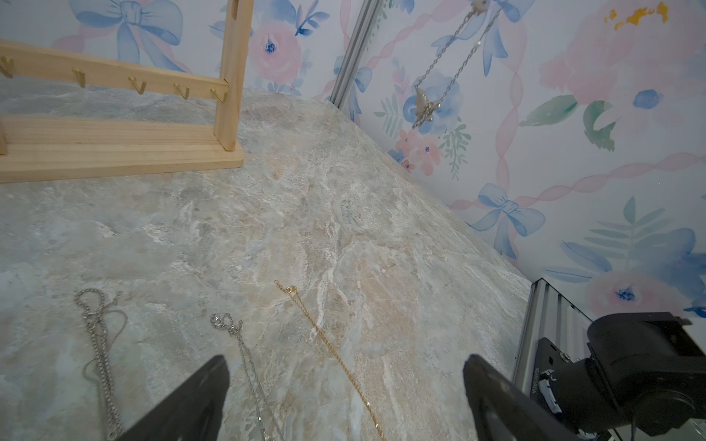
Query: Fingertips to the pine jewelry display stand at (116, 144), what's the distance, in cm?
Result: 35.6 cm.
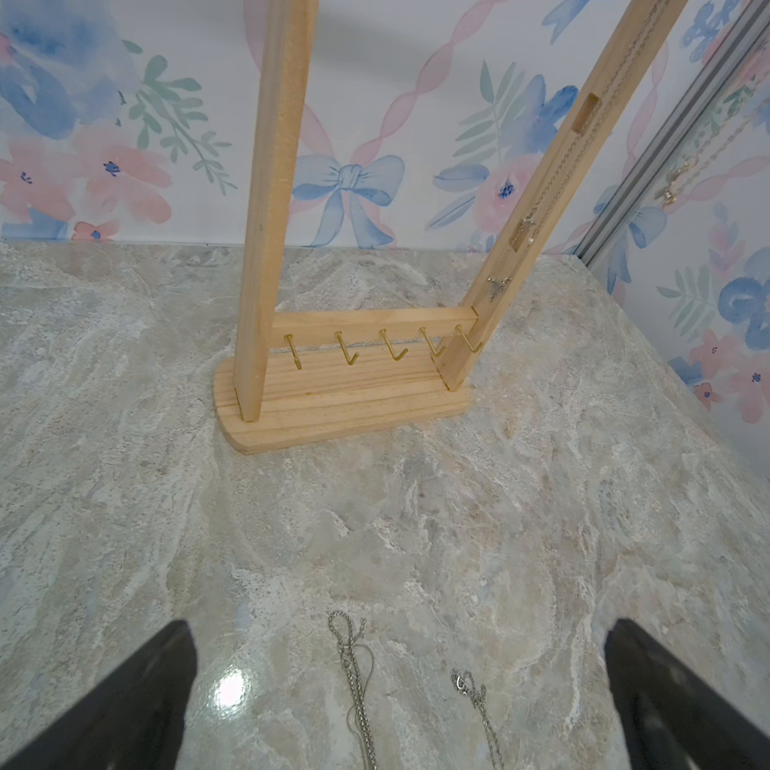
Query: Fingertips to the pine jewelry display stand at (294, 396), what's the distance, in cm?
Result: 30.4 cm.
